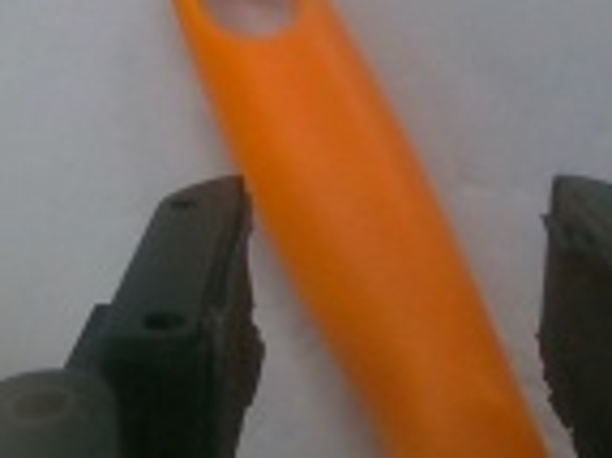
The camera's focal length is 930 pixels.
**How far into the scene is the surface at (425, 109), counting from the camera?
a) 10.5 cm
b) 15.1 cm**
b) 15.1 cm

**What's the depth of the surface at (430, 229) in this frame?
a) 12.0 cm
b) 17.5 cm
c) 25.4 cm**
a) 12.0 cm

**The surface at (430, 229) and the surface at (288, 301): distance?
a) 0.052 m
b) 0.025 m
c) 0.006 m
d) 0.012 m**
b) 0.025 m

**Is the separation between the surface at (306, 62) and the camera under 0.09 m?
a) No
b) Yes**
a) No

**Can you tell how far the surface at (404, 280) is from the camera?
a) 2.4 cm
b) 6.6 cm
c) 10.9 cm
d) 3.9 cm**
c) 10.9 cm

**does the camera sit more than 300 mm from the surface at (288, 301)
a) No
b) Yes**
a) No

